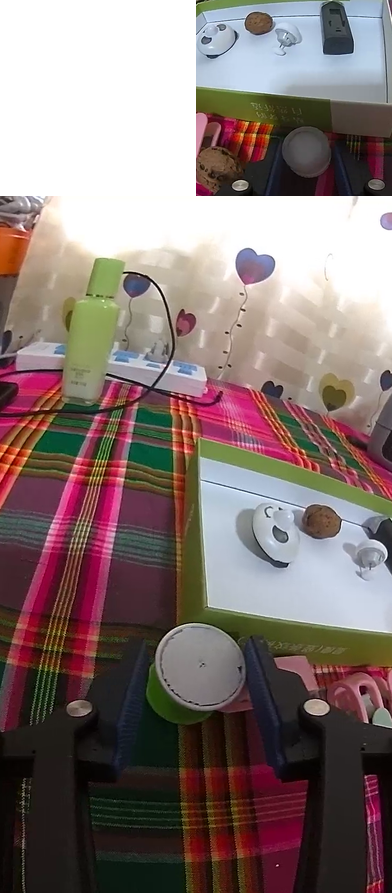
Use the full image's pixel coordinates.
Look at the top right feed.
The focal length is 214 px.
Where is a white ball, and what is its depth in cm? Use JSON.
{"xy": [306, 151], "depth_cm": 11.6}
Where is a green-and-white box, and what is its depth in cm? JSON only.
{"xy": [293, 113], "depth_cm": 12.8}
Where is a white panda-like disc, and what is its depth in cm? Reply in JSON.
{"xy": [215, 42], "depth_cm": 20.6}
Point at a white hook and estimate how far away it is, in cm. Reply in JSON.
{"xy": [288, 38], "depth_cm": 19.0}
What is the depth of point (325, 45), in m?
0.18
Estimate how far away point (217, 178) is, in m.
0.11
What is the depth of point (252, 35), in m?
0.23
